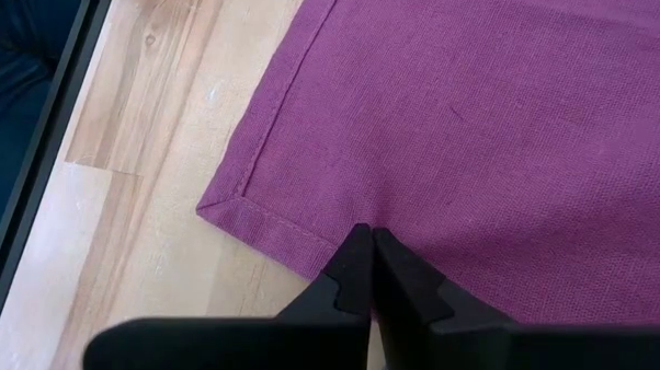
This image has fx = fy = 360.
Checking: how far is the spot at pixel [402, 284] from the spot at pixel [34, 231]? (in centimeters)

15.5 centimeters

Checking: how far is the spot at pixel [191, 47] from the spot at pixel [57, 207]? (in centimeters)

8.5 centimeters

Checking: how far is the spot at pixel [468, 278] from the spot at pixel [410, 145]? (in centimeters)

4.2 centimeters

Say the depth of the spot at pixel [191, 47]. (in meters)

0.138 meters

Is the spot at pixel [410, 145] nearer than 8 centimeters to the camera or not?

nope

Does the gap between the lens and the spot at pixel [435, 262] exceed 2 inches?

yep

